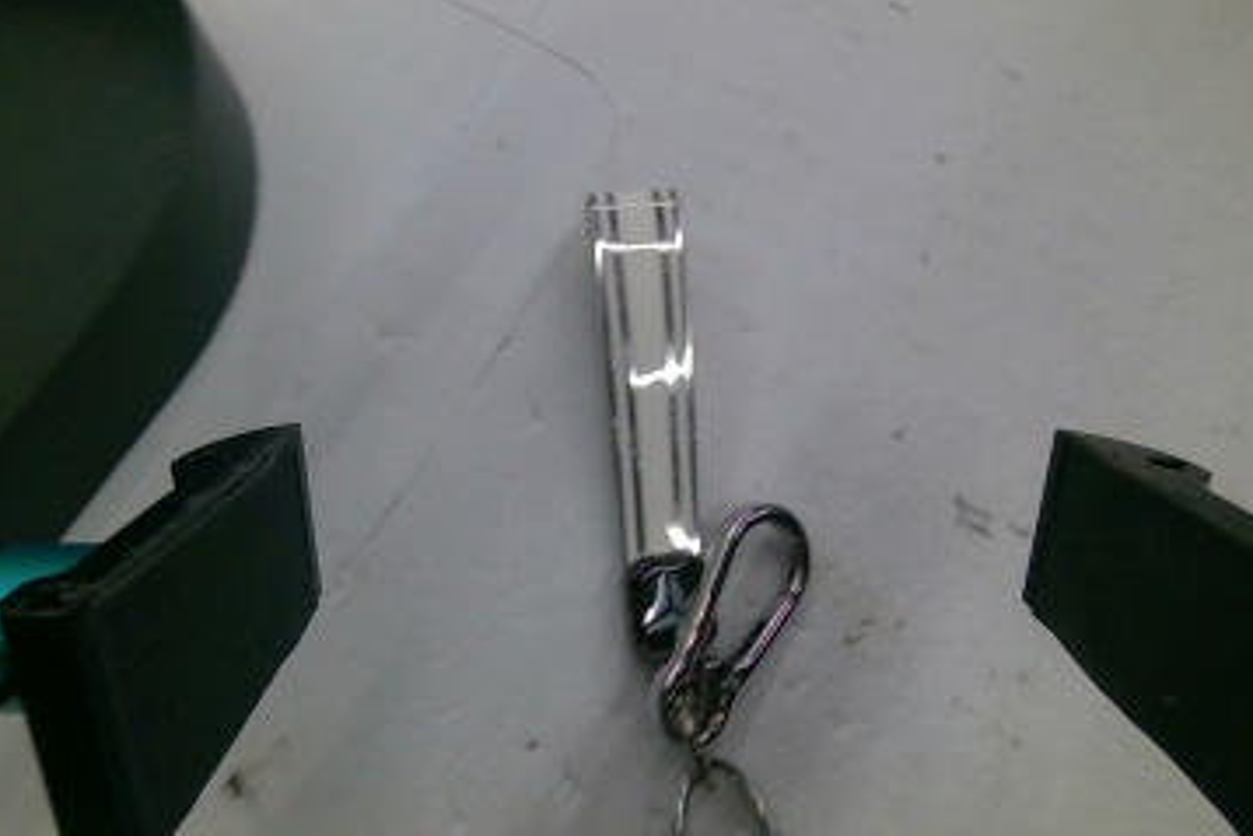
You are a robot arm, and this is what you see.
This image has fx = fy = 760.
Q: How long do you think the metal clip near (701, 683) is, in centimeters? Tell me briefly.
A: The estimated length of the metal clip near (701, 683) is 4.5 cm.
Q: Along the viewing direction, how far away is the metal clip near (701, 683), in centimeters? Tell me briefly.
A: The distance from the camera to the metal clip near (701, 683) is 13.2 cm.
